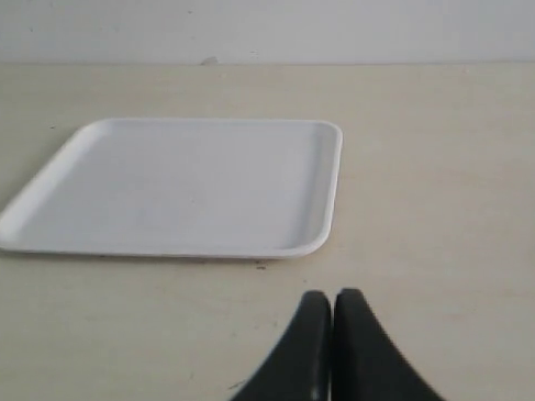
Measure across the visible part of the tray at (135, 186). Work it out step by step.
True size ≈ 26.4 cm
Opposite edges: (26, 185), (335, 189)
Size in the image = √((335 − 26)² + (189 − 185)²) = 309 px
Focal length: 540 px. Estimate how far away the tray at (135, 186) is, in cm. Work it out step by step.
Distance from the camera = focal length × true size ÷ size in the image = 540 × 26.4 ÷ 309 = 46.1 cm
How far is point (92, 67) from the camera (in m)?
0.691
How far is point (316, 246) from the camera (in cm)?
39.2
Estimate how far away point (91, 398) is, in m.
0.310
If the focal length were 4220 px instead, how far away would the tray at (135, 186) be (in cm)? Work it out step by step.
Distance from the camera = focal length × true size ÷ size in the image = 4220 × 26.4 ÷ 309 = 360.5 cm
